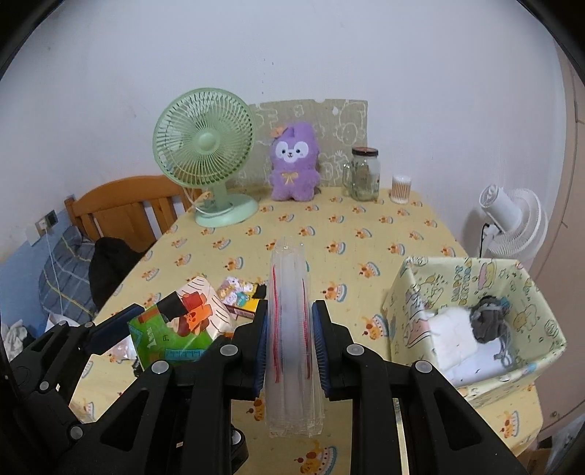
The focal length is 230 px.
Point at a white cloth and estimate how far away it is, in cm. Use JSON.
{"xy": [452, 334], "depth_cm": 19.5}
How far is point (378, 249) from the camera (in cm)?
40.3
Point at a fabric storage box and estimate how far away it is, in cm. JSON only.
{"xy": [425, 282], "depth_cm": 22.7}
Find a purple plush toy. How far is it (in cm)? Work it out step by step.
Pixel: (293, 178)
Edge pixels: (271, 161), (316, 161)
Size in the image = 316 - 271 = 45 px
True size ≈ 12.2 cm
Depth = focal length × true size / size in the image = 230 × 12.2 / 45 = 62.4 cm
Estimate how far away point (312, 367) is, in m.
0.082
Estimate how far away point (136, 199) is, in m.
0.748
